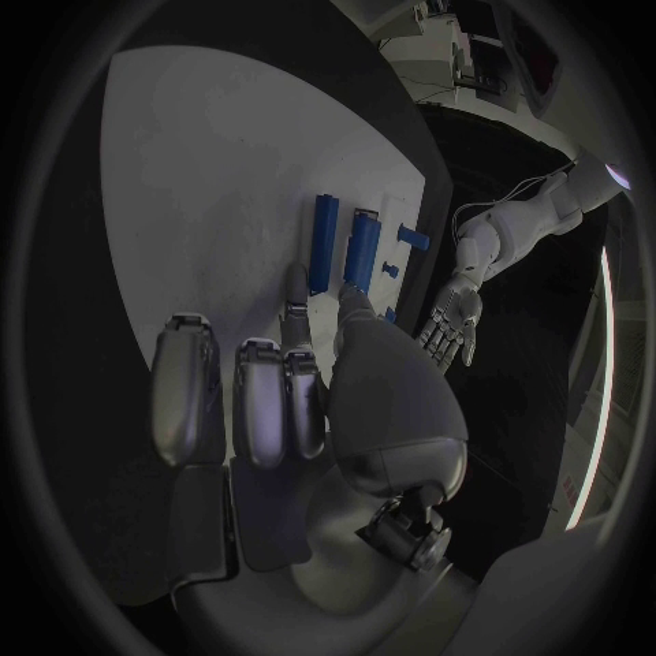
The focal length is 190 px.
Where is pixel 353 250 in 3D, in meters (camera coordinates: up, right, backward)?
(0.050, 0.025, -0.145)

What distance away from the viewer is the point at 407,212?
24.5cm

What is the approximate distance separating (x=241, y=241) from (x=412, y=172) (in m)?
0.262

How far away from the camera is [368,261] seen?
0.493ft

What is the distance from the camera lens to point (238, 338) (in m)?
0.121

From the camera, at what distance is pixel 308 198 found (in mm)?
120

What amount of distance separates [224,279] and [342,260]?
0.094m

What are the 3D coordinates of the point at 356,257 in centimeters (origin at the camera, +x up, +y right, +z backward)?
(4.6, 2.7, -14.7)

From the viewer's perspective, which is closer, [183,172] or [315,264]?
[183,172]

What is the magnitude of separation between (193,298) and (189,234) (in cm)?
2.9

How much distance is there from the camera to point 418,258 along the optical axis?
396 mm

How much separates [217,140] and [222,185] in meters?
0.020

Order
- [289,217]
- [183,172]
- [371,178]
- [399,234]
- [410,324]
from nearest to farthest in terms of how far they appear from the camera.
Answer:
[183,172], [289,217], [371,178], [399,234], [410,324]

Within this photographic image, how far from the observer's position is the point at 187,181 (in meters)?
0.063

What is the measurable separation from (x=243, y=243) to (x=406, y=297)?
1.342 ft

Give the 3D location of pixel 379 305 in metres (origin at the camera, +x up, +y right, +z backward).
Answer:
(0.027, 0.087, -0.278)

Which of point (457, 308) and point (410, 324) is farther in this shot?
point (410, 324)

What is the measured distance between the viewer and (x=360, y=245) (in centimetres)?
14.2

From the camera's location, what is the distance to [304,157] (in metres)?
0.104

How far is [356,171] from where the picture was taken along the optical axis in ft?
0.465

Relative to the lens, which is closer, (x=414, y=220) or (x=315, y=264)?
(x=315, y=264)

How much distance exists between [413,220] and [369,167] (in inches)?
6.66

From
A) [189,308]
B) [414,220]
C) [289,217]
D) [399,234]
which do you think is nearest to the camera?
[189,308]
